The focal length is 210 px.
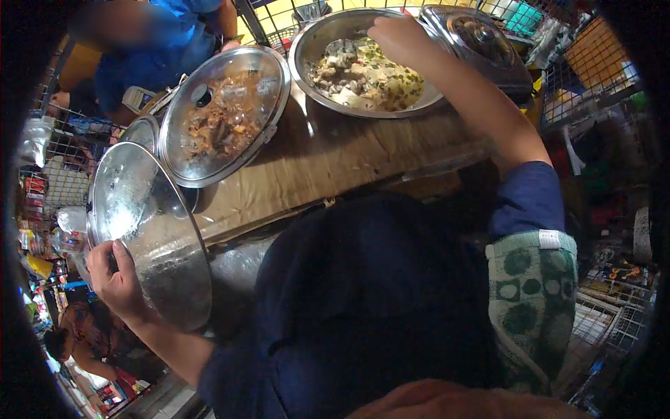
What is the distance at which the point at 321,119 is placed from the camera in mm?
423

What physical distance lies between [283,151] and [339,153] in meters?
0.117

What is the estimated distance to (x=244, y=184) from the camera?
424 millimetres

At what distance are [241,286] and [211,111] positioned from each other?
142.7cm

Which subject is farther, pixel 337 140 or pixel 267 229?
pixel 267 229

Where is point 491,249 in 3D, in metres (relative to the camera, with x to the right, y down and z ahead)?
(0.151, 0.037, 0.174)

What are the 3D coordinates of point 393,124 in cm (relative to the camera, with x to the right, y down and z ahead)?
(10.8, -18.7, 41.4)

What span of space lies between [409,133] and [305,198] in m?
0.251

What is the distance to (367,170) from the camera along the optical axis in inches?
15.78

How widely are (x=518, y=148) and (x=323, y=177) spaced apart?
33.6cm

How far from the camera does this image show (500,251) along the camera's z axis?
0.165 m

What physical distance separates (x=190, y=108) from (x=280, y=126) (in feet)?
0.803

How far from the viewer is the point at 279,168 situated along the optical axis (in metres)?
0.419

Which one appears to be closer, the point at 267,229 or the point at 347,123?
the point at 347,123

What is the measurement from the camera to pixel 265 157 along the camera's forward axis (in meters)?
0.422

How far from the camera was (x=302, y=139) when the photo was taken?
0.420 metres

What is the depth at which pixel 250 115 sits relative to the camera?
1.262 ft

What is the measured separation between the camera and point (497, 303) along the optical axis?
131 millimetres

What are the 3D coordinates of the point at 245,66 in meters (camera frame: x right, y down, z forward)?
(-0.225, -0.343, 0.379)

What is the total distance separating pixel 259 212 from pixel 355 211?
7.90 inches
